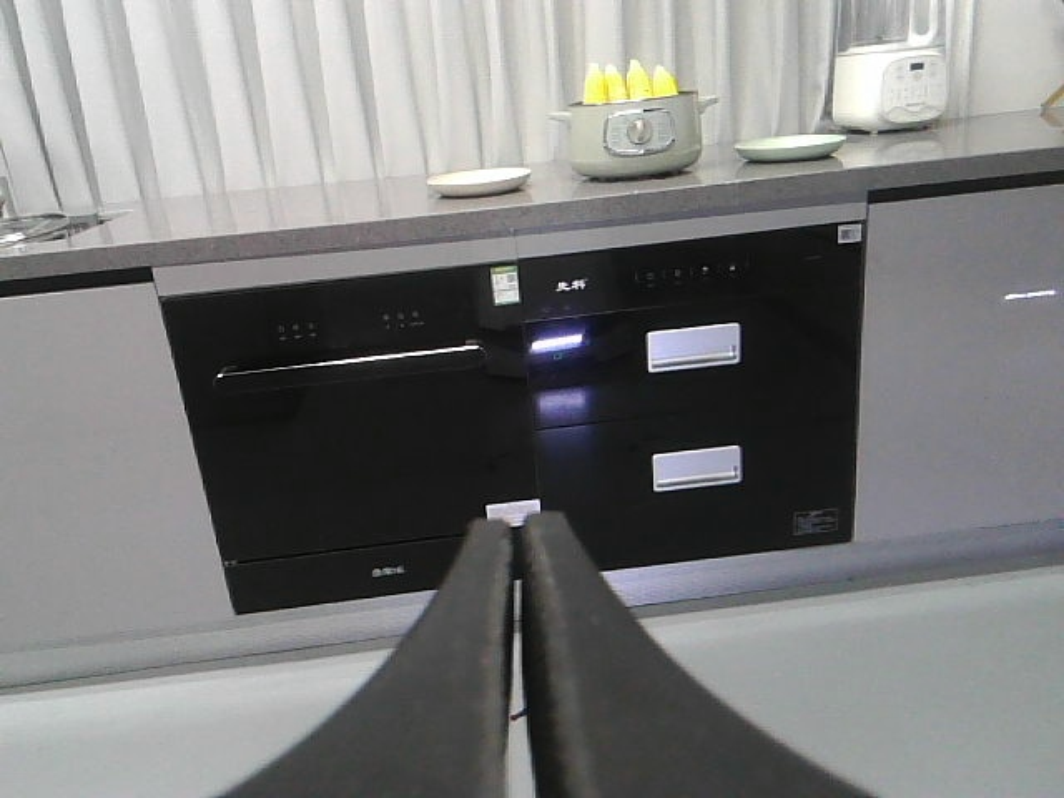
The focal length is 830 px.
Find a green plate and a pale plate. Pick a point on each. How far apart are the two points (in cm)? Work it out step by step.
Green plate: at (790, 147), depth ≈ 147.0 cm
Pale plate: at (479, 180), depth ≈ 157.3 cm
Difference in the image plane ≈ 55.2 cm
Depth difference = 157.3 - 147.0 = 10.3 cm
Distance = √(difference in the image plane² + depth difference²) = √(55.2² + 10.3²) = 56.2 cm
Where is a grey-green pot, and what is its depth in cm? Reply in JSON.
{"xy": [632, 140], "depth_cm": 140.8}
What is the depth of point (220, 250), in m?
1.323
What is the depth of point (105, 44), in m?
1.804
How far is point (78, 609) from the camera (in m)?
1.518
